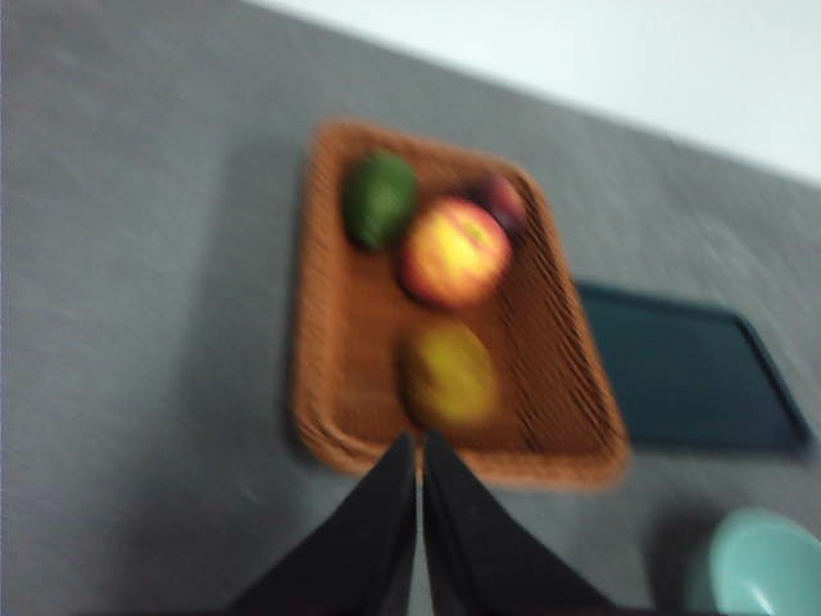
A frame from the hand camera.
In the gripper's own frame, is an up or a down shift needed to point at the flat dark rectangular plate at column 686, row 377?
Down
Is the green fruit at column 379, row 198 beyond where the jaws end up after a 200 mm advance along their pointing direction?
Yes
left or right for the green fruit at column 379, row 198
Left
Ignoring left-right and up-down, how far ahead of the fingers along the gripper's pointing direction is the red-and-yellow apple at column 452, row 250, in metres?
0.265 m
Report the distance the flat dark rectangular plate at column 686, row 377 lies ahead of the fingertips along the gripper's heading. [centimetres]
34.0 cm
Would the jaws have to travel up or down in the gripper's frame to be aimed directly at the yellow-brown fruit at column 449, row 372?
Down
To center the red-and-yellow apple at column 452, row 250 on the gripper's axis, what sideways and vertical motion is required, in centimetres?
Right: 2.0 cm; down: 2.7 cm
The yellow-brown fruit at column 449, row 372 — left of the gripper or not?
No
